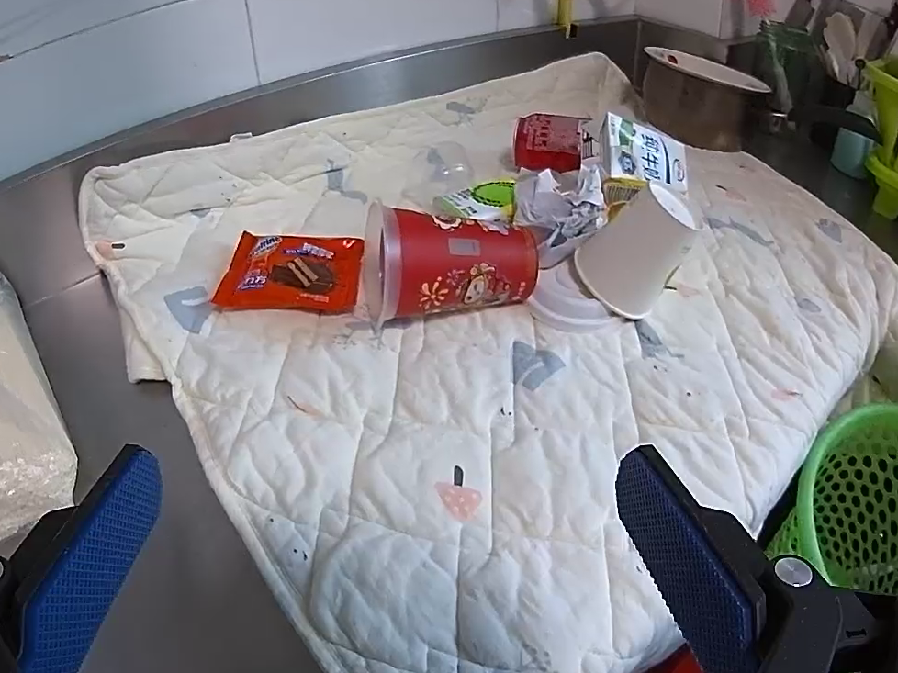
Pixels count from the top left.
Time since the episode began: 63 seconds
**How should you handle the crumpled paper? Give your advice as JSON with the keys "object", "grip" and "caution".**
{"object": "crumpled paper", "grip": "close the jaws gently around the middle of the ball", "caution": "avoid catching the items packed closely around it"}

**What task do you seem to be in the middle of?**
You seem to be picking up or sorting discarded cups, packaging and other litter from a quilted cloth.

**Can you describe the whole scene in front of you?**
A pale quilted cloth with small printed shapes is spread over a metal counter against a tiled wall. On it lie cups, crumpled paper, a red can, a snack wrapper and some packaging. A metal pot and kitchen utensils stand at the back right, and a green basket with holes is at the right edge.

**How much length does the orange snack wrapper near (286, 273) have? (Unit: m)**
Around 0.108 m long.

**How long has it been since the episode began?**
63 seconds

